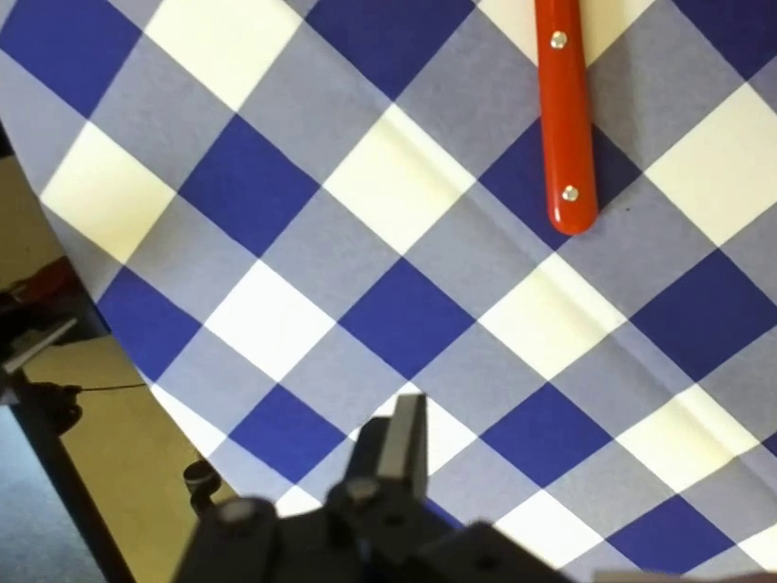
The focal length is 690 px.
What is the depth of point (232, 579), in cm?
9.2
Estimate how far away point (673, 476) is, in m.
0.32
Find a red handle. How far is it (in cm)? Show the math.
Pixel: (565, 50)
Edge pixels: (541, 118), (588, 114)
Size in pixels = √((588 − 541)² + (118 − 114)²) = 47 px
True size ≈ 1.6 cm
Depth = focal length × true size / size in pixels = 690 × 1.6 / 47 = 23.5 cm
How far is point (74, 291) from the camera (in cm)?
30.9
